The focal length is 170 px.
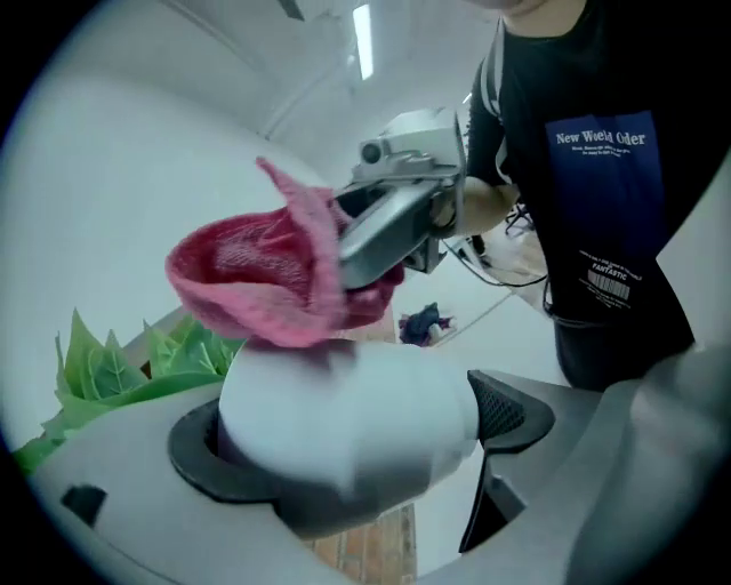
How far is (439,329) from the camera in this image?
2.469 feet

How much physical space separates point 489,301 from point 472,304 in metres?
0.083

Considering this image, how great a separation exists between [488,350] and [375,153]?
0.667m

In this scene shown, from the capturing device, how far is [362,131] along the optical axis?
2530 mm

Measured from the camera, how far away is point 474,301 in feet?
2.418

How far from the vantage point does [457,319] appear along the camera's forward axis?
74.7 cm

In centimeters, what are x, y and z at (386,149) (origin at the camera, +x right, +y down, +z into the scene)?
(1.2, -12.3, 12.4)

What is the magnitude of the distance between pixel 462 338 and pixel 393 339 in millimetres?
406

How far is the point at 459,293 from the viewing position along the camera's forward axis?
0.852 metres

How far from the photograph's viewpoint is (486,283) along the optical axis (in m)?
0.748

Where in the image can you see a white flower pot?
(344,429)

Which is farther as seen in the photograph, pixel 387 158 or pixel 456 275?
pixel 456 275

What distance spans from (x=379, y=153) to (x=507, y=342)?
659mm

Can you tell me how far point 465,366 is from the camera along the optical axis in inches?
22.28

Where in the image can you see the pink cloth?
[268, 280]

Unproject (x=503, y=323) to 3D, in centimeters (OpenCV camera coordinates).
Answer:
(48.8, 12.0, 55.5)

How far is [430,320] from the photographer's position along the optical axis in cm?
77.7
